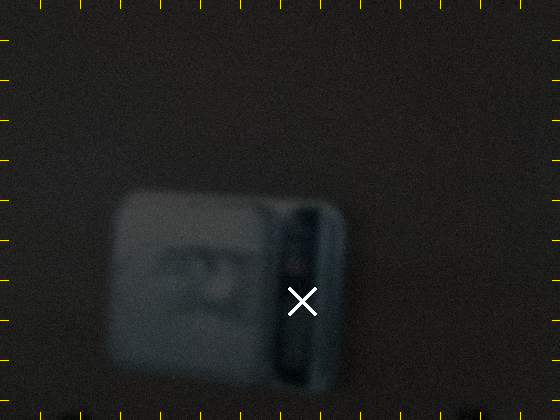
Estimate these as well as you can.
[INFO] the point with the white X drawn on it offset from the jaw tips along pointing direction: 12.7 inches.
